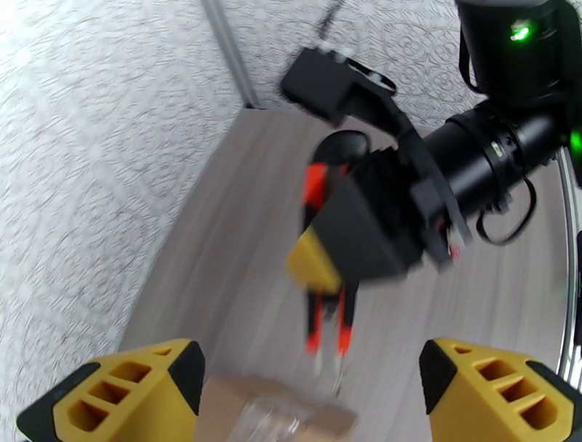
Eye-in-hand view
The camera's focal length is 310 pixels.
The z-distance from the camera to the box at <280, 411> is 210 millimetres.
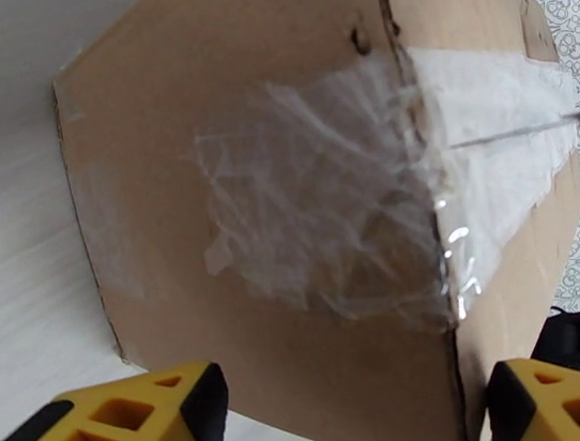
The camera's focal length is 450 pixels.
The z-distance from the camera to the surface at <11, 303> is 157 millimetres.
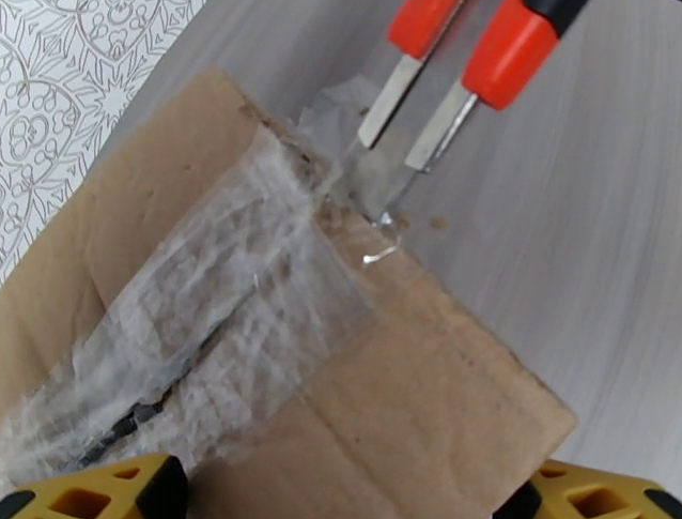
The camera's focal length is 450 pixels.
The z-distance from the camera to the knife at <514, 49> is 67 millimetres.
